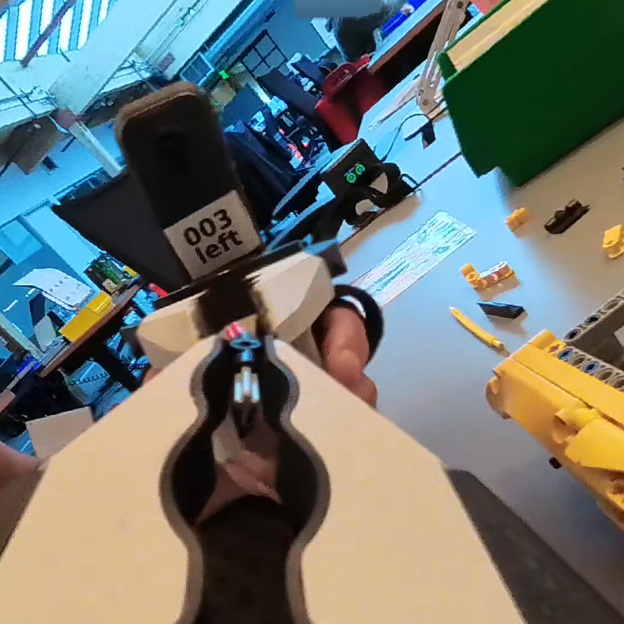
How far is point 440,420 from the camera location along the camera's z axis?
342 mm

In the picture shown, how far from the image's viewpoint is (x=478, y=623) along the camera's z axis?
6.9 centimetres

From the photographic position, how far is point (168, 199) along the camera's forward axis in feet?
0.98

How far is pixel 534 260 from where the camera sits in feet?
1.40

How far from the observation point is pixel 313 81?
13.450 feet

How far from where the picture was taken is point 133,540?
7.7 cm

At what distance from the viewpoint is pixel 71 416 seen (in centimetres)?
248.0
